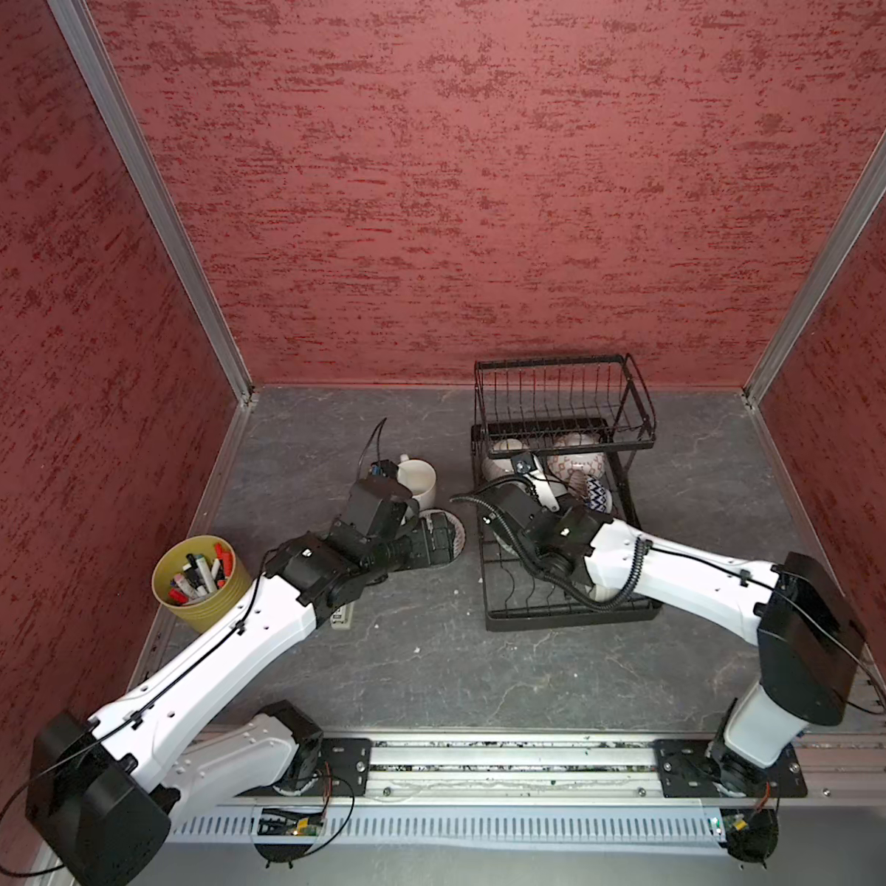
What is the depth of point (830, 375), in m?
1.025
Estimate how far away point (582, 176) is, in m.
0.890
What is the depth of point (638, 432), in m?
0.900
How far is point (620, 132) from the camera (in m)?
0.840
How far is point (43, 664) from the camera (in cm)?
69.4
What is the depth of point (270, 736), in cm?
61.4
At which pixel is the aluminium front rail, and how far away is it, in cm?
(834, 769), 76.6 cm
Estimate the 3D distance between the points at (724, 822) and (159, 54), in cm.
133.5
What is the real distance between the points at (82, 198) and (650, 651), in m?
1.096
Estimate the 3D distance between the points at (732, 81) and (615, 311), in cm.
42.2
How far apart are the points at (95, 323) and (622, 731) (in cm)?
98.6
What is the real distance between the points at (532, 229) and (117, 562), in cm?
88.5
